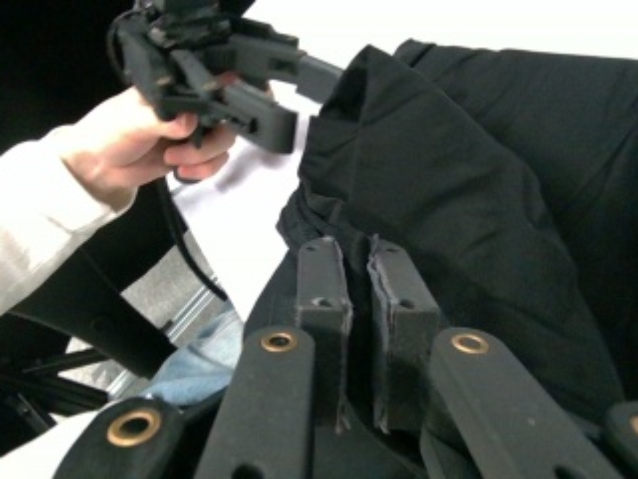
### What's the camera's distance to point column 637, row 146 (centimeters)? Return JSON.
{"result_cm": 14.1}

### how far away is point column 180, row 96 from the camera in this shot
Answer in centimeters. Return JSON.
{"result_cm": 21.5}

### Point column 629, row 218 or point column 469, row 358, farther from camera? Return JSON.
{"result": "point column 629, row 218"}

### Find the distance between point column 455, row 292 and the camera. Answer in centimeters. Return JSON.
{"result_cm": 13.1}

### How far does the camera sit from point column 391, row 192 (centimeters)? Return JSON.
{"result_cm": 15.4}

